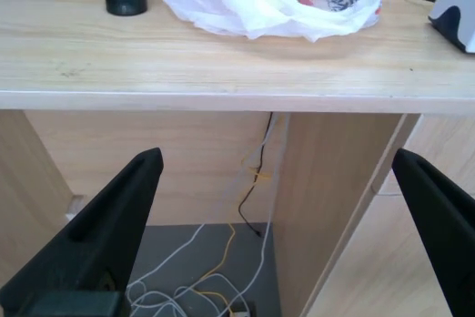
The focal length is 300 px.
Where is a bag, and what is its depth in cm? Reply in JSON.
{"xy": [314, 19], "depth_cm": 30.7}
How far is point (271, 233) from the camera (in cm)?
120.8
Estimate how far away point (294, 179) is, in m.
0.809
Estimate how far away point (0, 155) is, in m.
0.732
